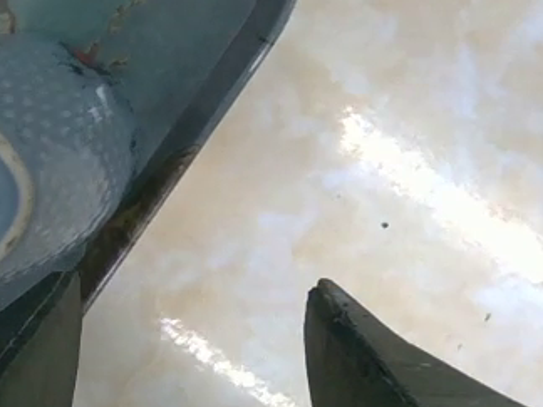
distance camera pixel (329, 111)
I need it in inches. About 9.3 in from the camera.
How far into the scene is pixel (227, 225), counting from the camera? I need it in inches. It's roughly 9.5 in from the lens.
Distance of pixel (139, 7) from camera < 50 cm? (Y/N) Y
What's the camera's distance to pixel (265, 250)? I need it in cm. The depth is 24.4 cm.
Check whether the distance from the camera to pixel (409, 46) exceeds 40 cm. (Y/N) N
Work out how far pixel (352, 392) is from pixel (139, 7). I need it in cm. I get 15.4 cm.
